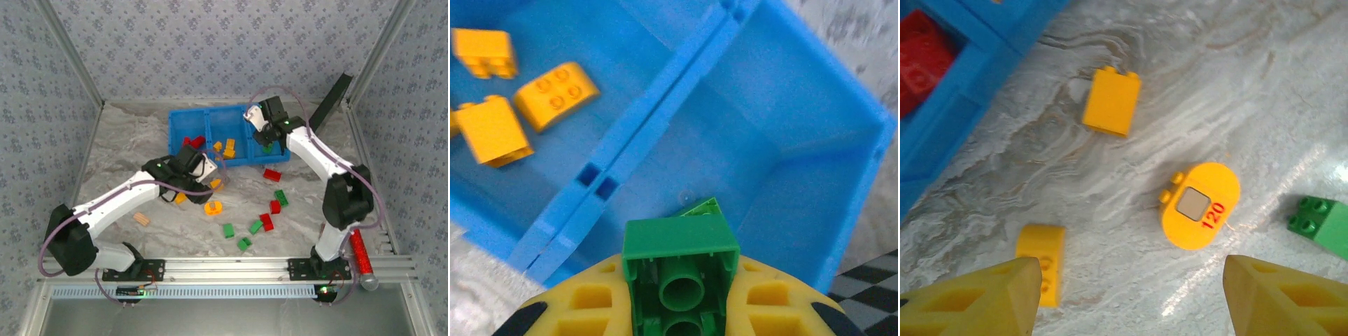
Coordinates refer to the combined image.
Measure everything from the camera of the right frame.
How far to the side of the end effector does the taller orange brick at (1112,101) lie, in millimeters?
left by 13 mm
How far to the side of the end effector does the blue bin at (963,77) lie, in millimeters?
left by 100 mm
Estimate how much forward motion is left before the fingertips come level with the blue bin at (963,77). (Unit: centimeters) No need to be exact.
10 cm
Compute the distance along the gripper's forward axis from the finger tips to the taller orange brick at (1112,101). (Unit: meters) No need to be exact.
0.12 m
